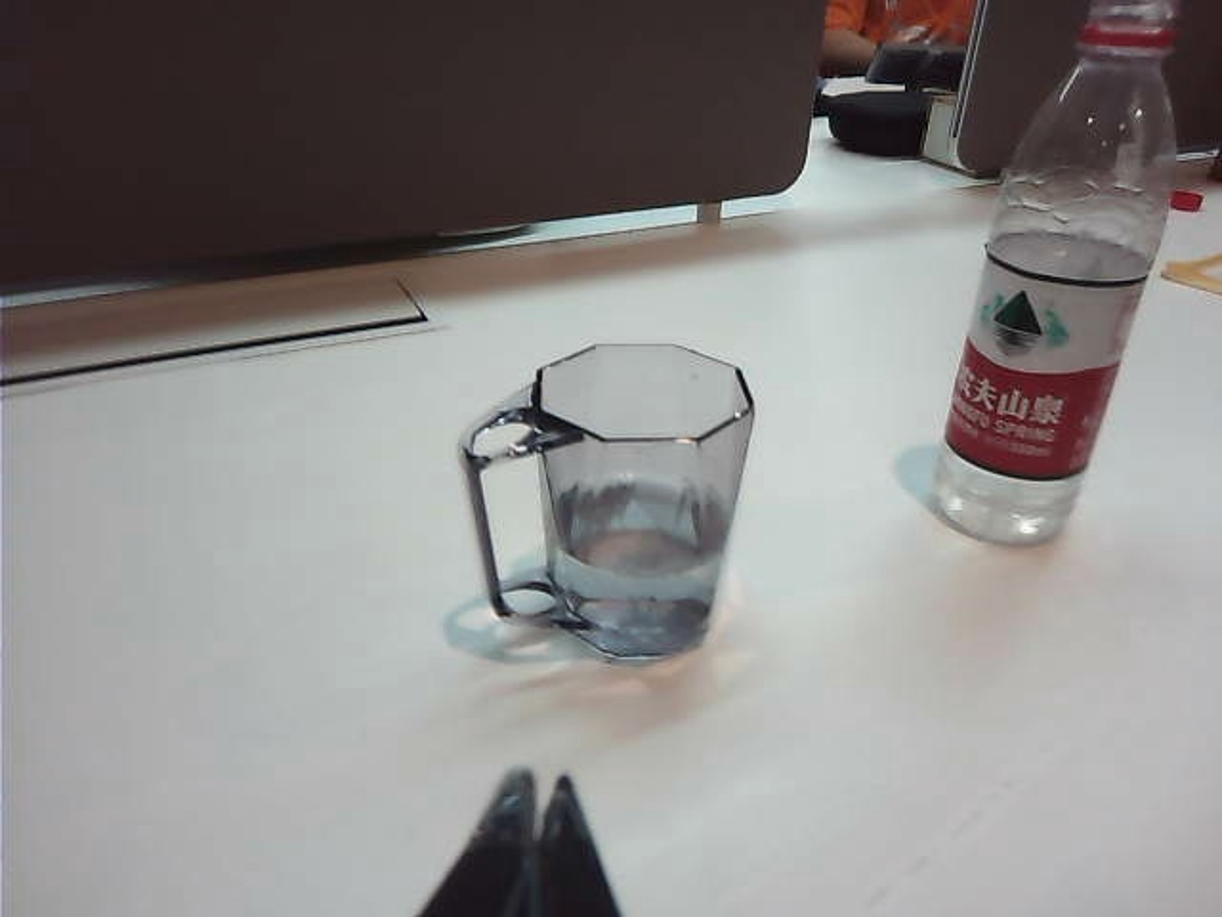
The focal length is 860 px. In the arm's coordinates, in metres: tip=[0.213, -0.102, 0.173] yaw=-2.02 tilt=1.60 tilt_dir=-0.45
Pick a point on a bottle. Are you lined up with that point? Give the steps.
Bottle: at (1079, 220)
Going straight down, the gripper lands: below the image
Gap right in the image ≈ 0.182 m
Gap up in the image ≈ 0.273 m
Image right, in the arm's axes = (cos(yaw), sin(yaw)) = (cos(-2.02), sin(-2.02)) = (-0.434, -0.901)
Image up, in the arm's axes = (-sin(yaw), cos(yaw)) = (0.901, -0.434)
Move = gap right × image right + gap up × image up = 0.182 × (-0.434, -0.901) + 0.273 × (0.901, -0.434) = (0.167, -0.282) m
Goal = tip + move = (0.213, -0.102) + (0.167, -0.282) = (0.380, -0.384) m
Length of the move = √(0.167² + (-0.282)²) = 0.328 m
Lined up (within 0.02 m)? 0.328 ≥ 0.02, so no
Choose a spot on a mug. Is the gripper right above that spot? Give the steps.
Mug: at (673, 409)
Going straight down, the gripper lands: below the image
Gap right in the image ≈ 0.025 m
Gap up in the image ≈ 0.250 m
Image right, in the arm's axes = (cos(yaw), sin(yaw)) = (cos(-2.02), sin(-2.02)) = (-0.434, -0.901)
Image up, in the arm's axes = (-sin(yaw), cos(yaw)) = (0.901, -0.434)
Move = gap right × image right + gap up × image up = 0.025 × (-0.434, -0.901) + 0.250 × (0.901, -0.434) = (0.214, -0.131) m
Goal = tip + move = (0.213, -0.102) + (0.214, -0.131) = (0.427, -0.233) m
Length of the move = √(0.214² + (-0.131)²) = 0.251 m
Lined up (within 0.02 m)? 0.251 ≥ 0.02, so no
